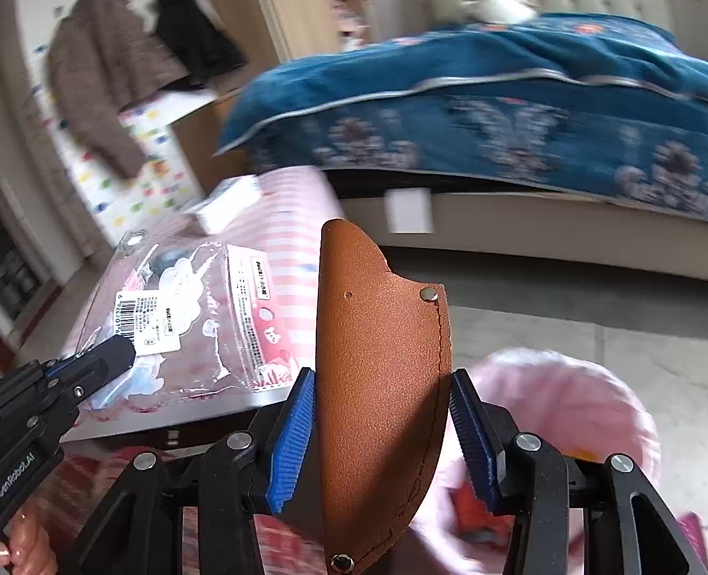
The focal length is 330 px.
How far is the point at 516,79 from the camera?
0.388 meters

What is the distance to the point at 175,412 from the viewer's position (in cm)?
23.1

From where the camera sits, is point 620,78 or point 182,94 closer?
point 620,78

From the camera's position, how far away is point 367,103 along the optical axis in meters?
0.525

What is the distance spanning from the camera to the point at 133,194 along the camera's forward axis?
1387 millimetres

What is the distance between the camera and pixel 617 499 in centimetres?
4.4

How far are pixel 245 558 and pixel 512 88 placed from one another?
1.860 feet

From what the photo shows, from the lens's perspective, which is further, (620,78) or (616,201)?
(616,201)

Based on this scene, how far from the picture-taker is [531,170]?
18.95 inches

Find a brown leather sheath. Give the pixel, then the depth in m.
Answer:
(379,387), 0.113 m

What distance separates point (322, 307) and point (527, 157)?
50.5cm

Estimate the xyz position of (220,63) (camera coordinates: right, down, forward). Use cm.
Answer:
(-74.6, -120.2, 138.6)

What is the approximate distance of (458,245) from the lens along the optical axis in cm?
70.6

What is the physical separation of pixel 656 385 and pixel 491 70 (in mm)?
677

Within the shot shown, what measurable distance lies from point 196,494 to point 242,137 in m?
0.711

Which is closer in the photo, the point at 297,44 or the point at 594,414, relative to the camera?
the point at 594,414

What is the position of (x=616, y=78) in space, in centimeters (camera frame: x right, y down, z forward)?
(37.0, -31.3, 29.4)

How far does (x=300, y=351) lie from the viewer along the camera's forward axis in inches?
9.92
